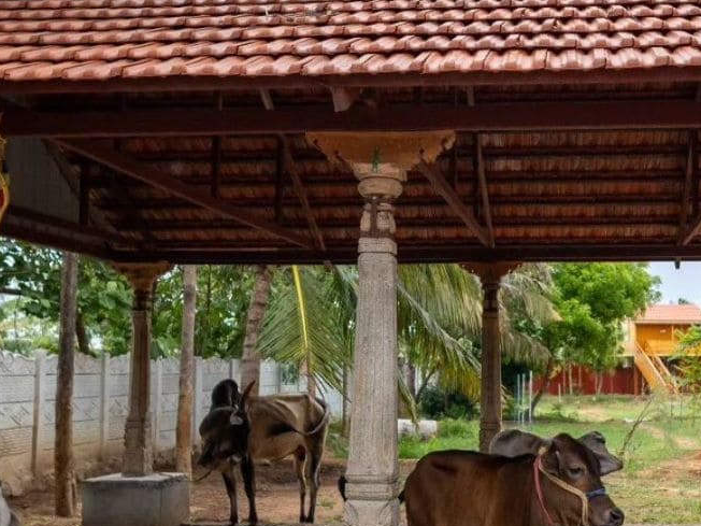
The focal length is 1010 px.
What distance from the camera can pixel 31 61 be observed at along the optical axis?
502cm

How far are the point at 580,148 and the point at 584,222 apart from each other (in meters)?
1.17

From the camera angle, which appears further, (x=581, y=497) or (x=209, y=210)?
(x=209, y=210)

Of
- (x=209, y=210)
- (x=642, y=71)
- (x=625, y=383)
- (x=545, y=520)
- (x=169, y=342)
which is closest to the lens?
(x=642, y=71)

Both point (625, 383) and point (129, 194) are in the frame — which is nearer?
point (129, 194)

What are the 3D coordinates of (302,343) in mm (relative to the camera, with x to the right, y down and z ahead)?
(-607, 1079, 13713)

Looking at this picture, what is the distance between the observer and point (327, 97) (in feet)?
21.7

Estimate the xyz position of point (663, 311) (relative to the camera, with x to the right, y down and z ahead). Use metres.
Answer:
(17.28, 2.67, 53.85)

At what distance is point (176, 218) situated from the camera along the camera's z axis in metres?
9.63

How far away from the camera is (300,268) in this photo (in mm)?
14164

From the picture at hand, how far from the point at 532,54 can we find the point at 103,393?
12.1 m

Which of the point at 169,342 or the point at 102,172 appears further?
the point at 169,342

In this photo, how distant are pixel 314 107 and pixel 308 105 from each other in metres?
0.76

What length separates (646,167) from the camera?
26.5 feet

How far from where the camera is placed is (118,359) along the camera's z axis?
641 inches

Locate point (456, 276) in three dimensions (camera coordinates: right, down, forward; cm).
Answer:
(154, 20, 1448)

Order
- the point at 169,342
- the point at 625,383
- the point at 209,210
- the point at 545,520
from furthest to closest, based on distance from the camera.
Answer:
the point at 625,383
the point at 169,342
the point at 209,210
the point at 545,520

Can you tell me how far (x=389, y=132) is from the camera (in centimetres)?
513

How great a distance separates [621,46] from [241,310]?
53.5 ft

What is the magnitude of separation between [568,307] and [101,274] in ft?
65.8

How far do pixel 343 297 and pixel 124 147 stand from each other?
6619mm

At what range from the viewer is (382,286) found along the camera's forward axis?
515cm

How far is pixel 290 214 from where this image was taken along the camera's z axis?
9.46 m
